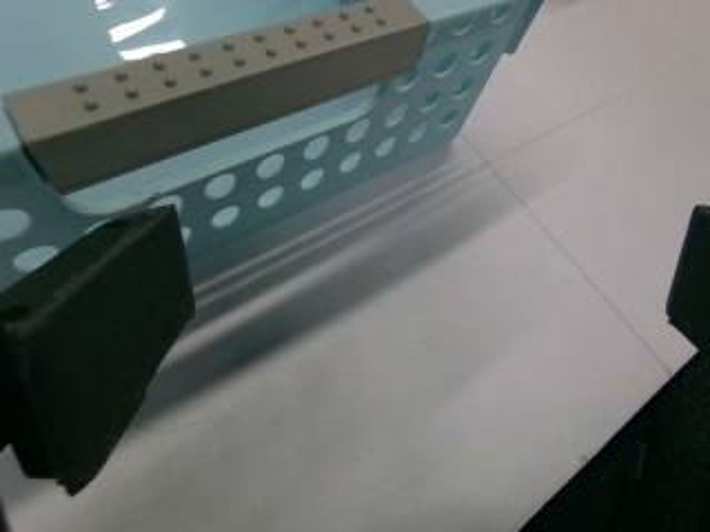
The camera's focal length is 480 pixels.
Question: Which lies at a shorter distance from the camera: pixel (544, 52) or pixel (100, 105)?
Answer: pixel (100, 105)

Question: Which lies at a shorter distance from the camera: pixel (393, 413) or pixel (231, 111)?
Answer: pixel (231, 111)

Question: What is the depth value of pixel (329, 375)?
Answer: 14.8 centimetres

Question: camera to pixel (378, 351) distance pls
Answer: 15.3 centimetres

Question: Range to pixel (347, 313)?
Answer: 15.8 centimetres

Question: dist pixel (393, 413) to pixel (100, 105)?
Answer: 10.9 centimetres

